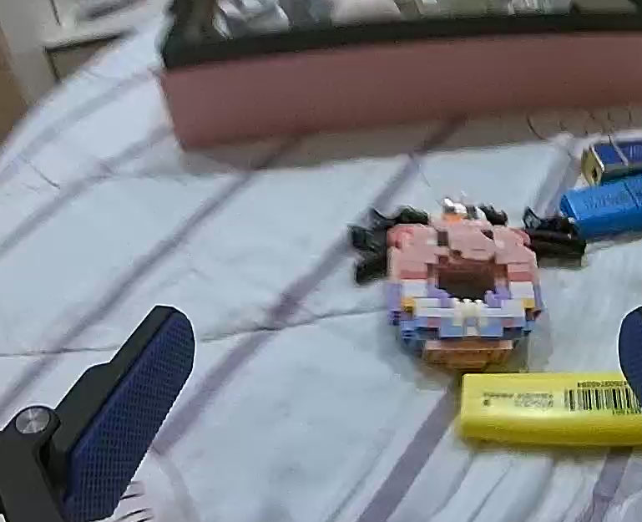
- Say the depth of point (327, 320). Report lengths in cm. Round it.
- 18 cm
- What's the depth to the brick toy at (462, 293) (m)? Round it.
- 0.17 m
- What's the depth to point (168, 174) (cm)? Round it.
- 24 cm
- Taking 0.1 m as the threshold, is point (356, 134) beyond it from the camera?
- yes
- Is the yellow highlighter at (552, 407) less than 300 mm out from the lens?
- yes
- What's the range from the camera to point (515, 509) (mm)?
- 131 mm
